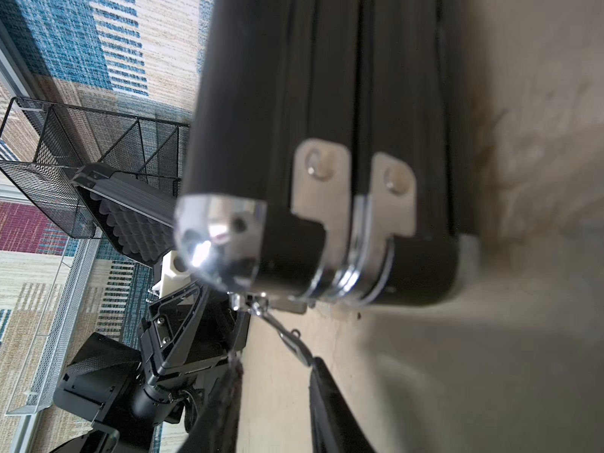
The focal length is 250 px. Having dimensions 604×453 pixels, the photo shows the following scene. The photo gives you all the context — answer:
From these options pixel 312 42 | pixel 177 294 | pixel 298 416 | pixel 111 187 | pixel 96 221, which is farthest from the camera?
pixel 96 221

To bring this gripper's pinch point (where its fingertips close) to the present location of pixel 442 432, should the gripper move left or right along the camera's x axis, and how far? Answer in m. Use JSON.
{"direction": "right", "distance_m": 0.049}

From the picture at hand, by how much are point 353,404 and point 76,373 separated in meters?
0.314

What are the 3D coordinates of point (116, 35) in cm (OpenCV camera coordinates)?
(-28.3, -27.1, 35.6)

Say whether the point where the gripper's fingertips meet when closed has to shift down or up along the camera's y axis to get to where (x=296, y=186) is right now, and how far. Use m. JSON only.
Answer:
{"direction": "up", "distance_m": 0.058}

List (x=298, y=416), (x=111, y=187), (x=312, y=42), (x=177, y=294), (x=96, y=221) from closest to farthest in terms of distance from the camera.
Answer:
1. (x=312, y=42)
2. (x=298, y=416)
3. (x=177, y=294)
4. (x=111, y=187)
5. (x=96, y=221)

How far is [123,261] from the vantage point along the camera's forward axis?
0.729 m

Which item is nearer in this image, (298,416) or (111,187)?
(298,416)

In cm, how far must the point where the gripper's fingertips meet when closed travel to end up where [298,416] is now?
8.0

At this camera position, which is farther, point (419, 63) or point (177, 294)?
point (177, 294)

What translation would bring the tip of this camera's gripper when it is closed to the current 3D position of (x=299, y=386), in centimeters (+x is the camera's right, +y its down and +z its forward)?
(0.8, 4.2, 6.3)

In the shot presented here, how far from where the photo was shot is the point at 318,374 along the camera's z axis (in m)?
0.084

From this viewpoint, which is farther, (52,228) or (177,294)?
(52,228)

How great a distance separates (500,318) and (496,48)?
0.212ft

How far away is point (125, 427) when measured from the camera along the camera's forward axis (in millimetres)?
267

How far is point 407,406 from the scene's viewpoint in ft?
0.290

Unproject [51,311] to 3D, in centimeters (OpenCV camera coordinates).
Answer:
(-67.5, 21.3, 61.3)

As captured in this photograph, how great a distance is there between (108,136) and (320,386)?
666mm

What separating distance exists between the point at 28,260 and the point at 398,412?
0.961 m

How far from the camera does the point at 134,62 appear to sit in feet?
1.293

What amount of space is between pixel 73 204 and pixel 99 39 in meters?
0.314

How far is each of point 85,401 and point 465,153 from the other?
15.57 inches

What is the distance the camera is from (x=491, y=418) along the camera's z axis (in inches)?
2.63

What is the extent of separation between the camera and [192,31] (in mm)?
361

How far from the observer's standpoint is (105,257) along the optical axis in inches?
28.03

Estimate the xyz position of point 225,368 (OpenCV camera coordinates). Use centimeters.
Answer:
(-10.5, 18.0, 33.6)

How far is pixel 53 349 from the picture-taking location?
1.874 ft
